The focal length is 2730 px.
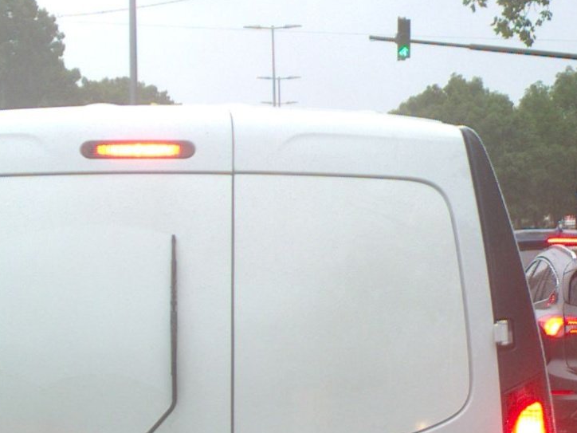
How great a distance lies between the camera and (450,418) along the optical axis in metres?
5.49

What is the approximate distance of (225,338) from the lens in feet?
18.0

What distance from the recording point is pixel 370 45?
18.1 ft

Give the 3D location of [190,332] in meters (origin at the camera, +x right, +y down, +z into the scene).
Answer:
(-0.20, 0.23, 5.50)

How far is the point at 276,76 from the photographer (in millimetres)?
5565

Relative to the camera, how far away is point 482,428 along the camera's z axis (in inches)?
216

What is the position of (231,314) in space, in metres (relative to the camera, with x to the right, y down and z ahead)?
(-0.11, 0.20, 5.49)

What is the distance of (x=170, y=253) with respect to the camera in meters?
5.51

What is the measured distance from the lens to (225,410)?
5.49m

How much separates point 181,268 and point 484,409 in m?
0.68

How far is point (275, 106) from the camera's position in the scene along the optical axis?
18.3ft

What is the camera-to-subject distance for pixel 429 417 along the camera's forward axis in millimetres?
5491

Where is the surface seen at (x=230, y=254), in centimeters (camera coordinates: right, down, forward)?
(-12, 8, 551)
